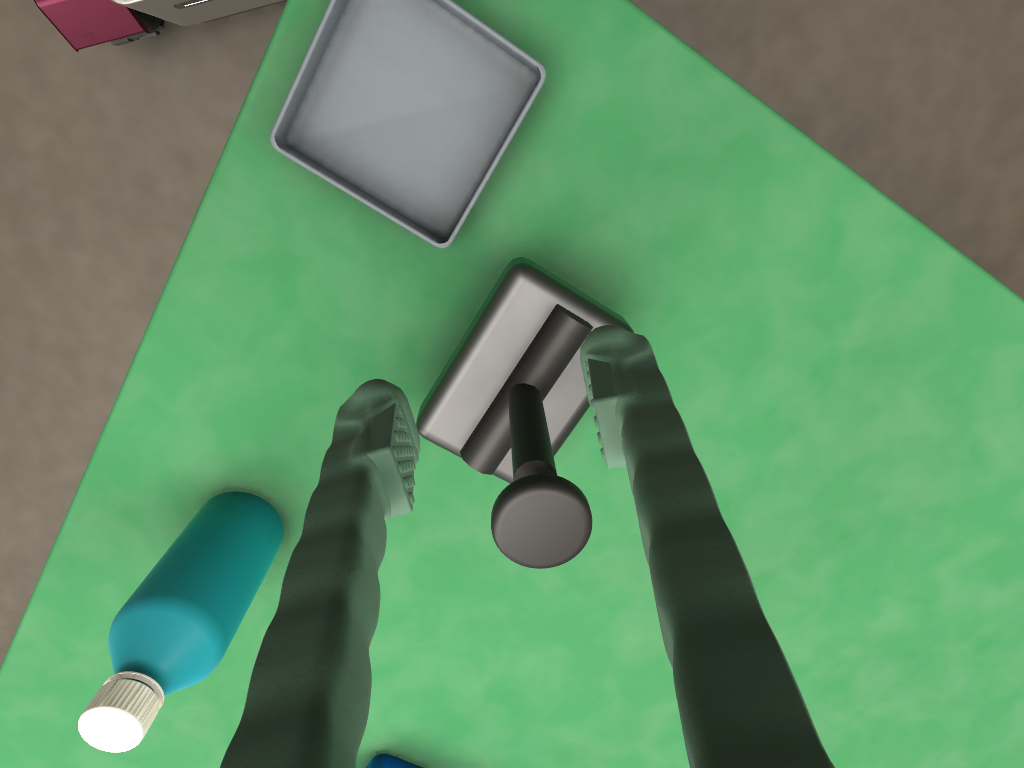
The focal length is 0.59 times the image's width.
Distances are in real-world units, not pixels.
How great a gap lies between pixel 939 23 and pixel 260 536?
125.9cm

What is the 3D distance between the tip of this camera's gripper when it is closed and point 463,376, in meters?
0.205

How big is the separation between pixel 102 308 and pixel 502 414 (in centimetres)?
108.6

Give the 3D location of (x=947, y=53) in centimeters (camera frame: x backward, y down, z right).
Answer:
(-103.2, -54.9, 72.3)

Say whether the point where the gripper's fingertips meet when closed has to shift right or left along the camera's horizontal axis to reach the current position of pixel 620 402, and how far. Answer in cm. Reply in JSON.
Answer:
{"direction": "right", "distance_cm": 2.7}

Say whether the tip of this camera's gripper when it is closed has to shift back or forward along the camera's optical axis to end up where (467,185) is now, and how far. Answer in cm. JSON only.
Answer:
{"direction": "forward", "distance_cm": 22.0}

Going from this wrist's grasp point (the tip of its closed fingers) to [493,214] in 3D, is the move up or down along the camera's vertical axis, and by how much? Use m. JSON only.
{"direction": "up", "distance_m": 0.114}

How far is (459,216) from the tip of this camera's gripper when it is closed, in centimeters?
25.2

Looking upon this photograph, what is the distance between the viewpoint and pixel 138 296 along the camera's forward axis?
1.136m

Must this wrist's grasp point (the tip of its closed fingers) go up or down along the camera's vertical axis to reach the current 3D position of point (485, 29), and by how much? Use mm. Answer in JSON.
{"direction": "up", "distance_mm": 199}

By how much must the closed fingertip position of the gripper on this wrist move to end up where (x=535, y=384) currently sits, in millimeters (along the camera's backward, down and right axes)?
(-187, -3, 17)

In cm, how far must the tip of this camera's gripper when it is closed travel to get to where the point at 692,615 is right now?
10.3

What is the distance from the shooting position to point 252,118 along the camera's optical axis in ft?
1.247

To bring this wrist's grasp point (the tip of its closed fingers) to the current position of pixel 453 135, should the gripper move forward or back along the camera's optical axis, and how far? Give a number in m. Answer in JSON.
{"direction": "forward", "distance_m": 0.209}

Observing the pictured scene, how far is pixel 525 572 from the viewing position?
50.9 centimetres

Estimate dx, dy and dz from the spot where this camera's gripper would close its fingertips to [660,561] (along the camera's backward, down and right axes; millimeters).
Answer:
(87, 21, 24)

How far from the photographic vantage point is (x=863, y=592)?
1.729 ft

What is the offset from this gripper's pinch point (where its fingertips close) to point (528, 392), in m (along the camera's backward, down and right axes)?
(-0.175, 0.001, 0.013)

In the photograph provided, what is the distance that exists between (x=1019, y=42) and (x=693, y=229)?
3.462 ft

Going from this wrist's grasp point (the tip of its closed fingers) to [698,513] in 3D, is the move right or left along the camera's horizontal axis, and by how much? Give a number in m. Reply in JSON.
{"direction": "right", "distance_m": 0.032}
